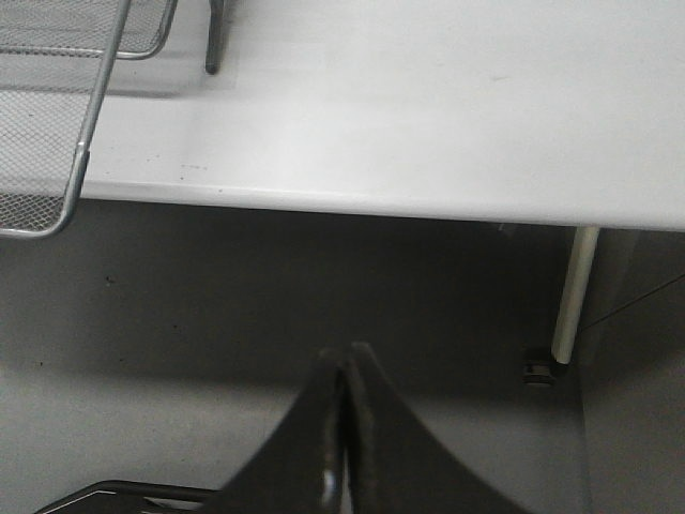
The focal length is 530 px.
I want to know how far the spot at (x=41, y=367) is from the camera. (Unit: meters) around 1.091 meters
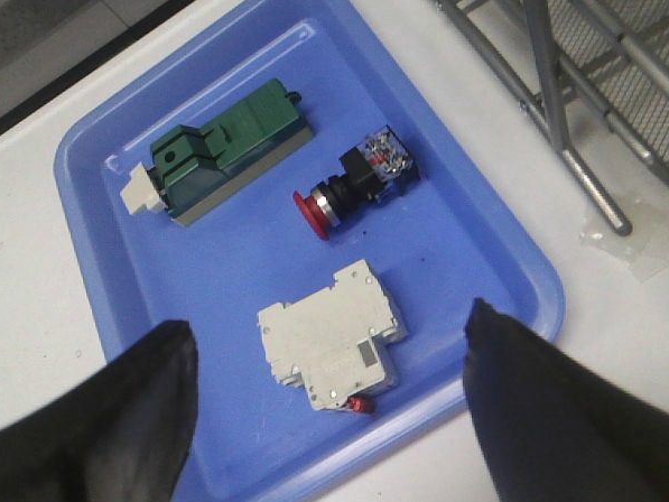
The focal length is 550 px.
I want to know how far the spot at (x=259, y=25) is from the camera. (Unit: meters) around 0.425 meters
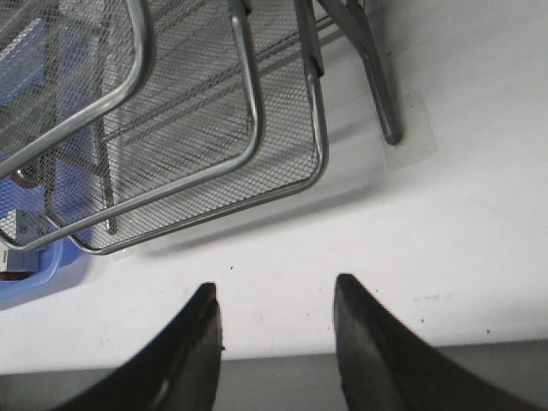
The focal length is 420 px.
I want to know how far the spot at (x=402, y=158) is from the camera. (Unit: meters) around 0.253 meters
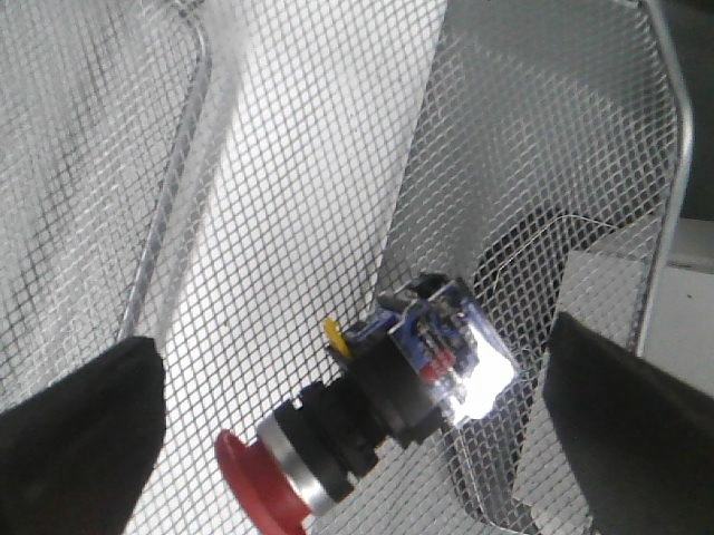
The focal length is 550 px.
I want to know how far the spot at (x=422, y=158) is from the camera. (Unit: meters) around 0.254 meters
